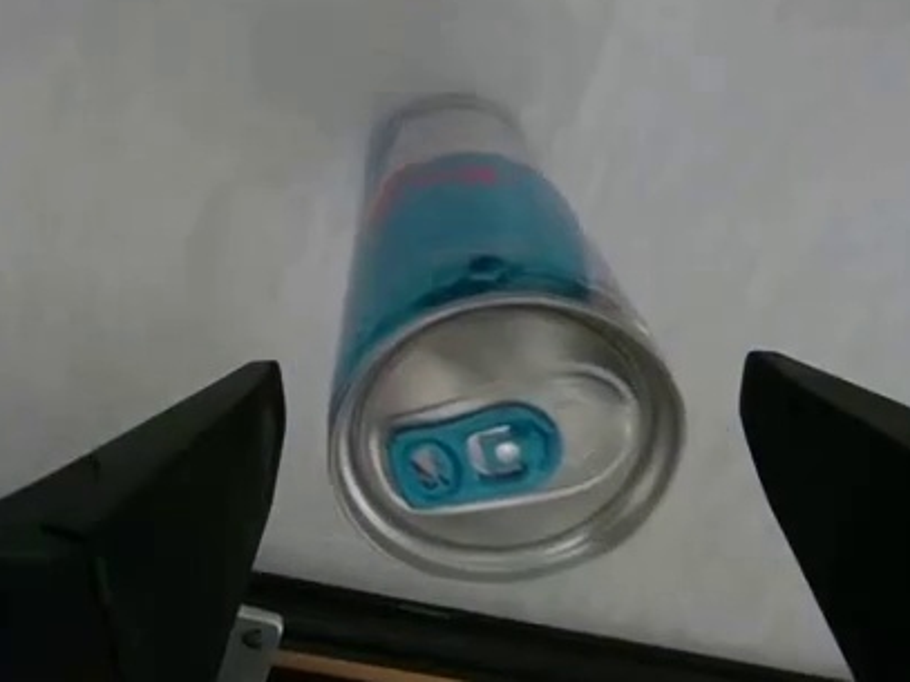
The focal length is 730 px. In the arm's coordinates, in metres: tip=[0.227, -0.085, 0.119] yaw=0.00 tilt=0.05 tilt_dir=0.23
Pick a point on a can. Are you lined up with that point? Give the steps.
Can: pixel (508, 405)
Spot straight below the gripper: (505, 402)
Offset right in the picture ~ 0.000 m
Offset up in the picture ~ 0.002 m
Picture right, in the arm's axes = (cos(yaw), sin(yaw)) = (cos(0.00), sin(0.00)) = (1.000, 0.000)
Picture up, in the arm's axes = (-sin(yaw), cos(yaw)) = (0.000, 1.000)
Move = offset right * picture right + offset up * picture up = 0.000 * (1.000, 0.000) + 0.002 * (0.000, 1.000) = (0.000, 0.002) m
New position = tip + move = (0.227, -0.085) + (0.000, 0.002) = (0.227, -0.083) m
Length of the move = sqrt(0.000**2 + 0.002**2) = 0.002 m
Lined up (within 0.02 m)? 0.002 < 0.02, so yes
